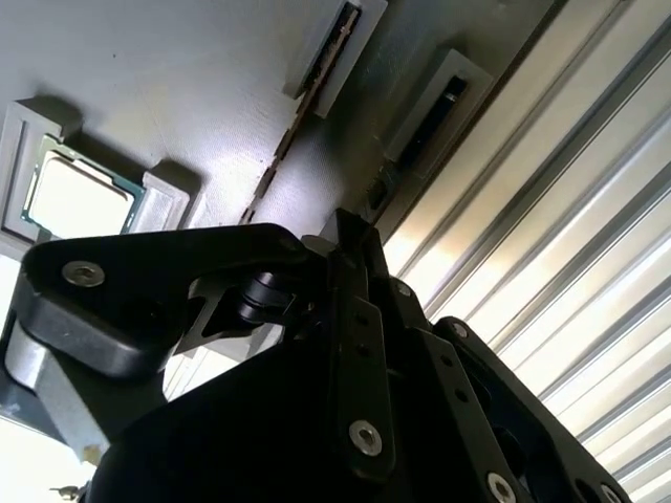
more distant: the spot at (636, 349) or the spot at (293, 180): spot at (636, 349)
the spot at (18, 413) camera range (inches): 2.9
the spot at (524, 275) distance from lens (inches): 7.0
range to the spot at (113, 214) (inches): 5.9
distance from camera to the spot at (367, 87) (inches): 5.5
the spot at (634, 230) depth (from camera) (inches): 6.5
